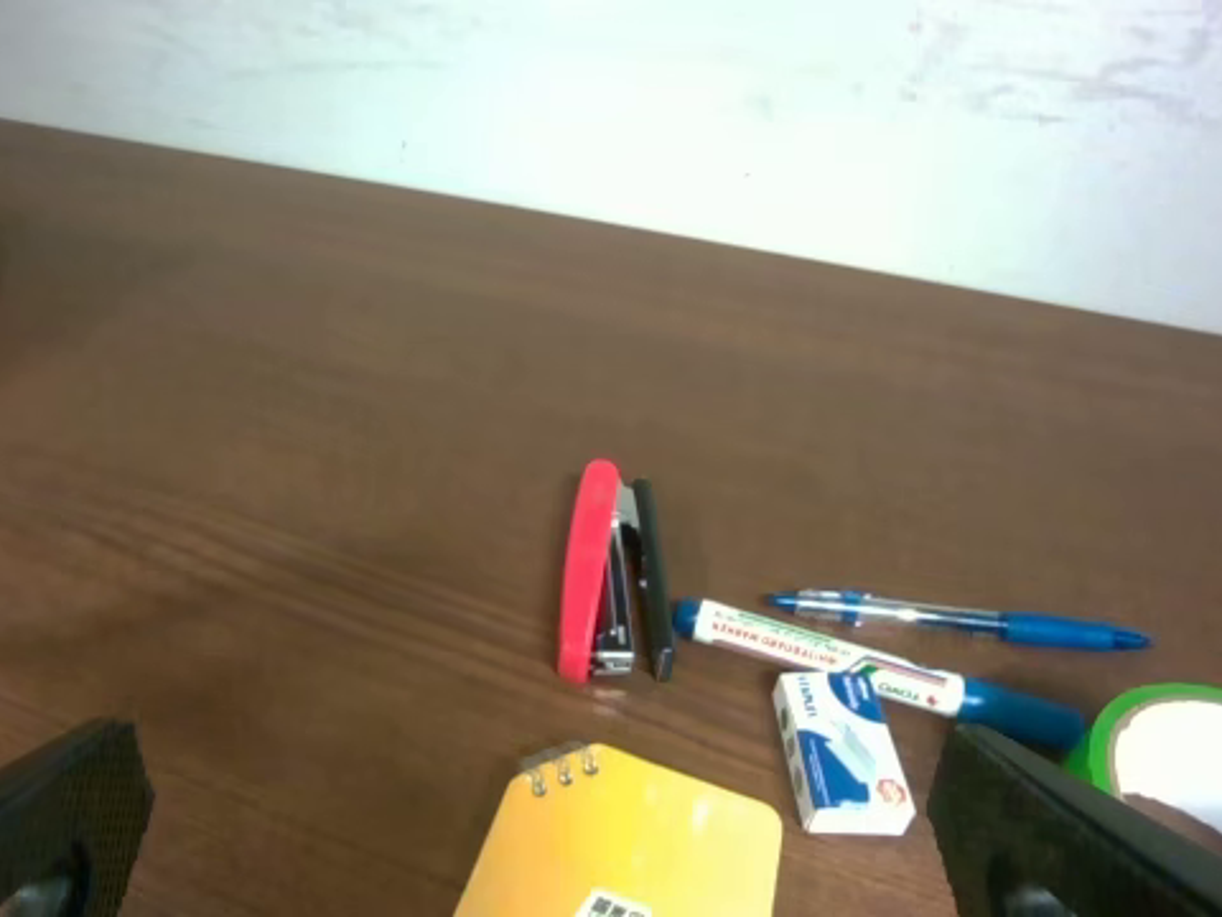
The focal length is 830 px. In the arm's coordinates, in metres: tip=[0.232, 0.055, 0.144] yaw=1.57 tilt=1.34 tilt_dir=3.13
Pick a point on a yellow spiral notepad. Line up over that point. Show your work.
Yellow spiral notepad: at (625, 854)
Spot straight below the gripper: below the picture
Offset right in the picture: about 0.030 m
Offset up in the picture: about 0.061 m
Picture right, in the arm's axes = (cos(yaw), sin(yaw)) = (cos(1.57), sin(1.57)) = (0.001, 1.000)
Picture up, in the arm's axes = (-sin(yaw), cos(yaw)) = (-1.000, 0.001)
Move = offset right * picture right + offset up * picture up = 0.030 * (0.001, 1.000) + 0.061 * (-1.000, 0.001) = (-0.061, 0.030) m
Target = tip + move = (0.232, 0.055) + (-0.061, 0.030) = (0.171, 0.085) m
Length of the move = sqrt((-0.061)^2 + 0.030^2) = 0.068 m
Lined up before moving (within 0.02 m)? 0.068 >= 0.02, so no
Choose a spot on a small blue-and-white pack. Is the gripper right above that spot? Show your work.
Small blue-and-white pack: at (841, 747)
Spot straight below the gripper: below the picture
Offset right in the picture: about 0.100 m
Offset up in the picture: about 0.096 m
Picture right, in the arm's axes = (cos(yaw), sin(yaw)) = (cos(1.57), sin(1.57)) = (0.001, 1.000)
Picture up, in the arm's axes = (-sin(yaw), cos(yaw)) = (-1.000, 0.001)
Move = offset right * picture right + offset up * picture up = 0.100 * (0.001, 1.000) + 0.096 * (-1.000, 0.001) = (-0.096, 0.100) m
Target = tip + move = (0.232, 0.055) + (-0.096, 0.100) = (0.136, 0.155) m
Length of the move = sqrt((-0.096)^2 + 0.100^2) = 0.139 m
Lined up (within 0.02 m)? 0.139 >= 0.02, so no
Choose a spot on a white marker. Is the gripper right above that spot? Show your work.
White marker: at (780, 640)
Spot straight below the gripper: below the picture
Offset right in the picture: about 0.091 m
Offset up in the picture: about 0.141 m
Picture right, in the arm's axes = (cos(yaw), sin(yaw)) = (cos(1.57), sin(1.57)) = (0.001, 1.000)
Picture up, in the arm's axes = (-sin(yaw), cos(yaw)) = (-1.000, 0.001)
Move = offset right * picture right + offset up * picture up = 0.091 * (0.001, 1.000) + 0.141 * (-1.000, 0.001) = (-0.141, 0.091) m
Target = tip + move = (0.232, 0.055) + (-0.141, 0.091) = (0.091, 0.146) m
Length of the move = sqrt((-0.141)^2 + 0.091^2) = 0.168 m
Lined up (within 0.02 m)? 0.168 >= 0.02, so no
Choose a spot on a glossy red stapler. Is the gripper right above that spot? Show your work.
Glossy red stapler: at (602, 574)
Spot straight below the gripper: below the picture
Offset right in the picture: about 0.027 m
Offset up in the picture: about 0.165 m
Picture right, in the arm's axes = (cos(yaw), sin(yaw)) = (cos(1.57), sin(1.57)) = (0.001, 1.000)
Picture up, in the arm's axes = (-sin(yaw), cos(yaw)) = (-1.000, 0.001)
Move = offset right * picture right + offset up * picture up = 0.027 * (0.001, 1.000) + 0.165 * (-1.000, 0.001) = (-0.165, 0.027) m
Target = tip + move = (0.232, 0.055) + (-0.165, 0.027) = (0.067, 0.082) m
Length of the move = sqrt((-0.165)^2 + 0.027^2) = 0.167 m
Lined up (within 0.02 m)? 0.167 >= 0.02, so no
